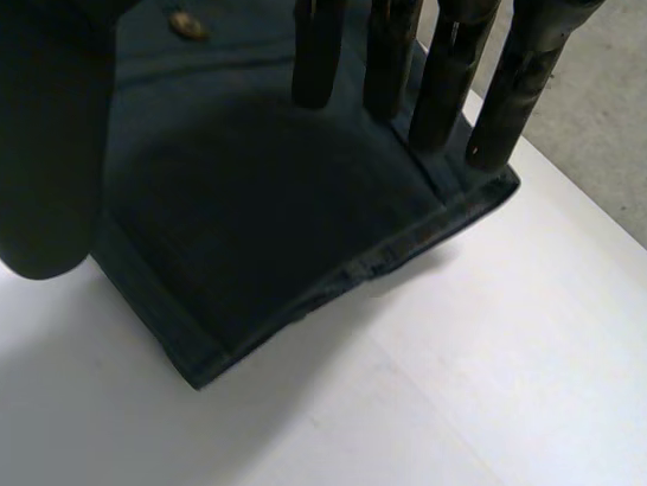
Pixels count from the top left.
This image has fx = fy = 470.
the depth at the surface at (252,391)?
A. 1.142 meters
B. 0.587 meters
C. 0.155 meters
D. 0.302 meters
C
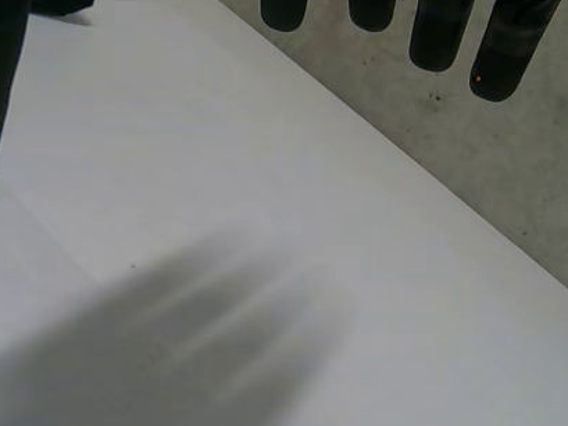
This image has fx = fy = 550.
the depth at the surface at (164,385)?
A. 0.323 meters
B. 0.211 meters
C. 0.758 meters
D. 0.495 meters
B
